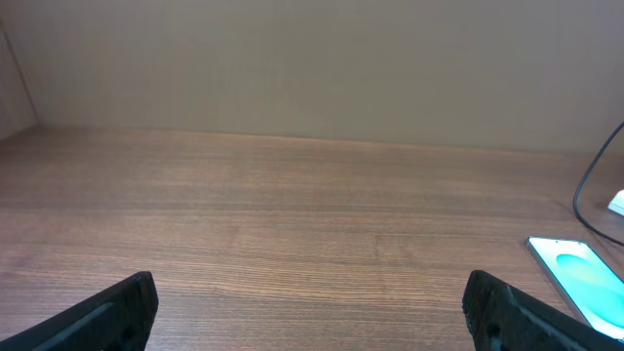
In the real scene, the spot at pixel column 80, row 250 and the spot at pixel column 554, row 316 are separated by 407mm, point to point.
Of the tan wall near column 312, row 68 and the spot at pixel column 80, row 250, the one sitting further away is the tan wall near column 312, row 68.
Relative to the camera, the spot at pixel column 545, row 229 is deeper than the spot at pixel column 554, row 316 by 350mm.
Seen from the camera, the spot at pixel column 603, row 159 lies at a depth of 626mm.
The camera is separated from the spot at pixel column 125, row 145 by 555mm.
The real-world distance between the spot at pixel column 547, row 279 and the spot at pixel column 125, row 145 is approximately 645mm.
